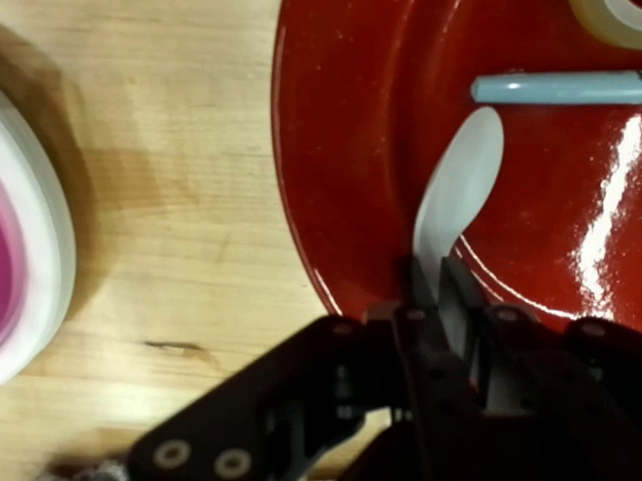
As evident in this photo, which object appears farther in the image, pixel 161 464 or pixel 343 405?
pixel 343 405

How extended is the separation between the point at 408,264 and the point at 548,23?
0.084m

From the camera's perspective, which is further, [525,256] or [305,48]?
[525,256]

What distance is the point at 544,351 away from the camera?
4.02 inches

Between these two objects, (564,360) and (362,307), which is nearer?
(564,360)

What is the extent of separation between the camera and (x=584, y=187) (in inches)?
6.54

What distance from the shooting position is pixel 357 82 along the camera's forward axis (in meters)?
0.148

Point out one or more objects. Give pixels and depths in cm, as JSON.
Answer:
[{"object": "white spoon", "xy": [461, 176], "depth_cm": 16.2}, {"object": "marker", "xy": [590, 88], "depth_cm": 14.8}, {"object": "red plate", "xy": [341, 126], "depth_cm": 15.3}]

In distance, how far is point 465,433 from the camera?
7.9 cm

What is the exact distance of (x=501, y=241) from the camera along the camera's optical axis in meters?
0.177

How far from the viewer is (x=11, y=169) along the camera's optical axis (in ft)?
0.550

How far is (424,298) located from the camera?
0.137 metres

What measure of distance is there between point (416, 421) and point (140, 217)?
14.7 centimetres

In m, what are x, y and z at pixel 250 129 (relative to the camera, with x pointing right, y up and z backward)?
(-0.024, 0.039, -0.178)

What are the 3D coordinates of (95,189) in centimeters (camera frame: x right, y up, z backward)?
(-8.4, 1.9, -19.4)

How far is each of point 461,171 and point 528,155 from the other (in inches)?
0.94

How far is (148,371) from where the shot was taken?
0.746 ft

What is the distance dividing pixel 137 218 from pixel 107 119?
38 millimetres
